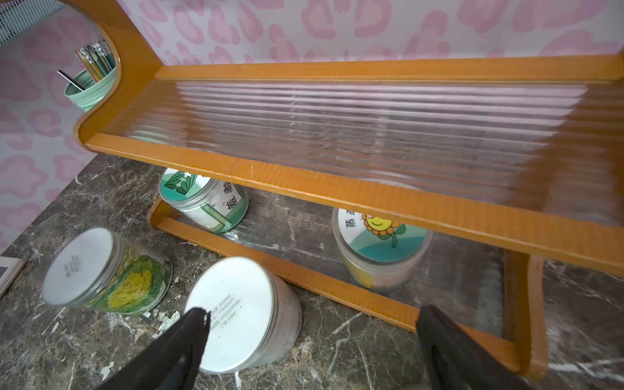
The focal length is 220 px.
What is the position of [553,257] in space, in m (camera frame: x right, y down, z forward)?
(0.120, 0.029, 0.109)

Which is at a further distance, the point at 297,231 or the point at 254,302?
the point at 297,231

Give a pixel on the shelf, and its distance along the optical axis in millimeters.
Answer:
(304, 181), 160 millimeters

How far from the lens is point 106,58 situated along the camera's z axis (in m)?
0.378

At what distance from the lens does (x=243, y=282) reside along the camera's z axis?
195mm

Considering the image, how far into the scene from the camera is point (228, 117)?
23.0 cm

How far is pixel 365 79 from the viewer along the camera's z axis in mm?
205

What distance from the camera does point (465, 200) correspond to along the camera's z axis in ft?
0.422

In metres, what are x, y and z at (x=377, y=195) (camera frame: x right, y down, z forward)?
(0.042, 0.000, 0.142)

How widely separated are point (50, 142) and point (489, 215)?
0.819m

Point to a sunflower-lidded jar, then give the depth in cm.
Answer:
(381, 236), 18.5 cm

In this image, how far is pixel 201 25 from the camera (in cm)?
46.2

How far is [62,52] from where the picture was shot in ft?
1.618

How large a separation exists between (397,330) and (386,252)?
0.115 m

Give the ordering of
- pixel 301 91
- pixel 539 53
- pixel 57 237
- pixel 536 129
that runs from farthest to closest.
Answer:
1. pixel 57 237
2. pixel 539 53
3. pixel 301 91
4. pixel 536 129

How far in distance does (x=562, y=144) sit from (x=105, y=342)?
1.719 ft

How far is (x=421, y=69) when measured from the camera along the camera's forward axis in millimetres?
190

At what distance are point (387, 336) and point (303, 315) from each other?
0.096 meters

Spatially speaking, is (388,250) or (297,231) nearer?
(388,250)
